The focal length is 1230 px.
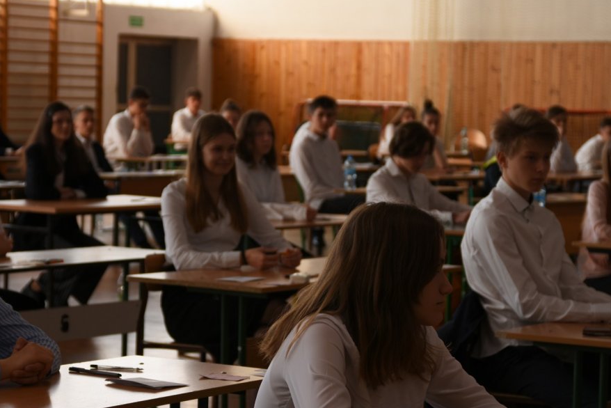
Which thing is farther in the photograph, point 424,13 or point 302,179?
point 424,13

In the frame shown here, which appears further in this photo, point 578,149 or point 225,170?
point 578,149

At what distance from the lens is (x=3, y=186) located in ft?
28.8

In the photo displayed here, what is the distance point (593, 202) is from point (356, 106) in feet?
38.7

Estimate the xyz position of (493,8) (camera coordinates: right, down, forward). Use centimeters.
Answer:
(255, -265, 1685)

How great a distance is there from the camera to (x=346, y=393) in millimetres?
2159

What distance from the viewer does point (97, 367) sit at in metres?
2.96

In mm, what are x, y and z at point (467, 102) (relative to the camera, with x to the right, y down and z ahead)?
(2260, -1408, 17233)

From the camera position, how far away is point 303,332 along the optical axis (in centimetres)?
221

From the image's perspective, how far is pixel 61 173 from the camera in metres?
7.80

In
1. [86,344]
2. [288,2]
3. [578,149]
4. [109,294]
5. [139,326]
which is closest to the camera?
[139,326]

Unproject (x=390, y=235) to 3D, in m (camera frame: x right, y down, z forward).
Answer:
(0.15, 0.06, 2.21)

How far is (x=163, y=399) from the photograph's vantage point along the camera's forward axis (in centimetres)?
262

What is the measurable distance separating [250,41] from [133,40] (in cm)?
184

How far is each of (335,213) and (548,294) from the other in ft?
17.1

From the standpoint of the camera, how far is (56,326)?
4.80 metres

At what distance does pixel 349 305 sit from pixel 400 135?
473 centimetres

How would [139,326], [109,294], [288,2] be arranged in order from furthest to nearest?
[288,2] → [109,294] → [139,326]

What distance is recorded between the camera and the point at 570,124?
53.3 feet

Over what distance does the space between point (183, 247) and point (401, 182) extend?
231cm

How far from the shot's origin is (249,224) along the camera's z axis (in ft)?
17.8

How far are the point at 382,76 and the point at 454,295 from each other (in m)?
11.2

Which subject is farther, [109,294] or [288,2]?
[288,2]
